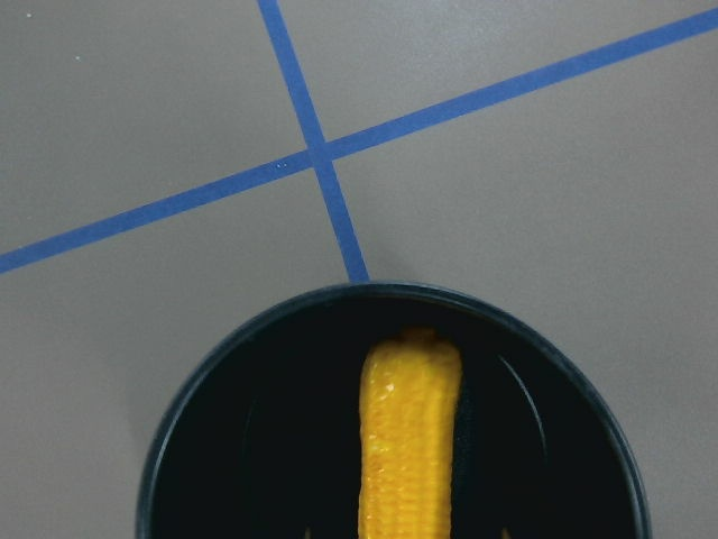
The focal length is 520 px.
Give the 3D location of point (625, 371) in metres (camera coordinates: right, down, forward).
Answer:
(0.130, 0.051, 0.253)

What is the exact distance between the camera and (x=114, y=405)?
27.3 centimetres

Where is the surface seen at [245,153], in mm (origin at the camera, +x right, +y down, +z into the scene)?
(-61, -61, 276)

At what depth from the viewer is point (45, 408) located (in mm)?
276

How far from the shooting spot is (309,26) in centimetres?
27.8

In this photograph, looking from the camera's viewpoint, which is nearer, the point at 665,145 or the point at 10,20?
the point at 665,145

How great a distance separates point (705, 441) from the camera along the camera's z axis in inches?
9.75

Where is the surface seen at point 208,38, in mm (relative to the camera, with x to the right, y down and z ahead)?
(-83, -125, 282)

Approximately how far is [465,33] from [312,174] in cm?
10.8

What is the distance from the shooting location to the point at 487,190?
0.865 ft

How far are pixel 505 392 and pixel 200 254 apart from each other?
0.560 feet

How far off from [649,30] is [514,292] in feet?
0.49

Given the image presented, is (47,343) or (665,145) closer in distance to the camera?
(665,145)

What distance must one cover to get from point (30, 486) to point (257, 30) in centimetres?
27.2

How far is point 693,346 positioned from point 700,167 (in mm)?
88

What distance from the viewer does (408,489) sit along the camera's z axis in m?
0.21

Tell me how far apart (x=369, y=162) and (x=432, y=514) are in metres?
0.17

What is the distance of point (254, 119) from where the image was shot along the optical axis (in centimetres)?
27.7

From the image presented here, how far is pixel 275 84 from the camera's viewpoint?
0.28 m

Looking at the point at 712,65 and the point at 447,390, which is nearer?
the point at 447,390

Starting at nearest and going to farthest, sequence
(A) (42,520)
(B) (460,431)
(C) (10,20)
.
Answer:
(B) (460,431) < (A) (42,520) < (C) (10,20)

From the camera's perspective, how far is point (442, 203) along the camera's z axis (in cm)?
26.5

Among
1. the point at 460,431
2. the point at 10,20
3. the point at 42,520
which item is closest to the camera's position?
the point at 460,431
